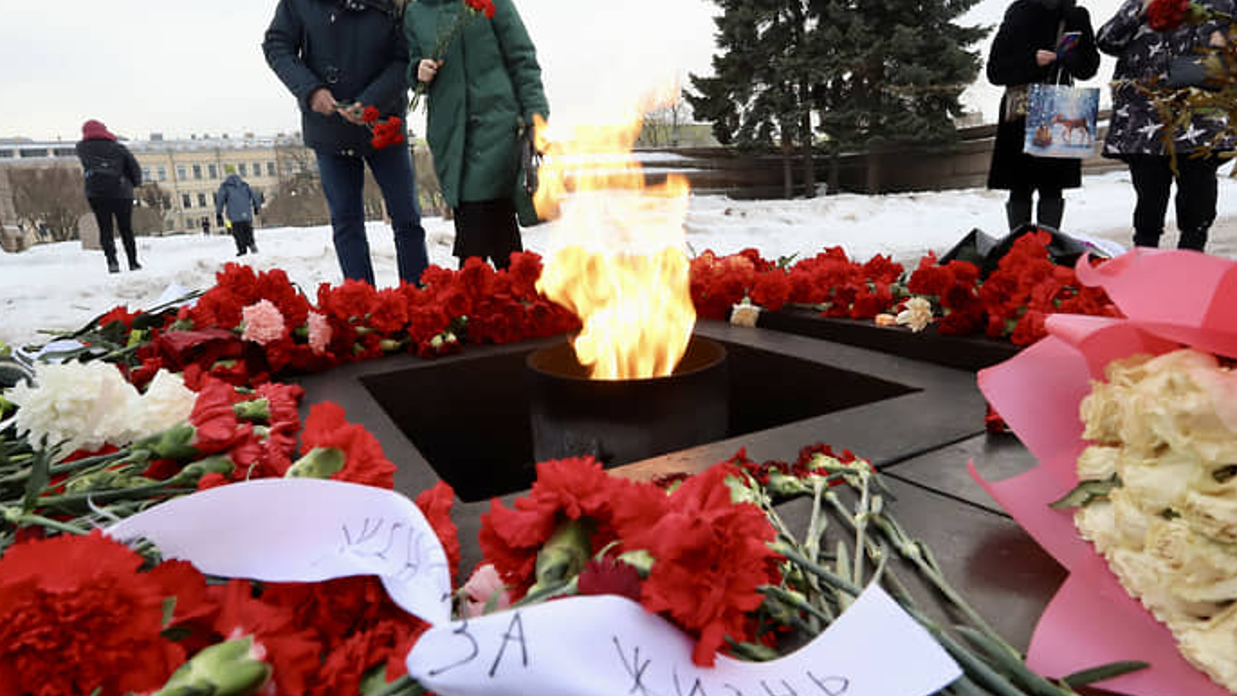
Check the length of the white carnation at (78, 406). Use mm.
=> 68 mm.
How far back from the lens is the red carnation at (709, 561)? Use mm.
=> 323 mm.
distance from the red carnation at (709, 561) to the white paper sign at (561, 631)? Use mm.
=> 61 mm.
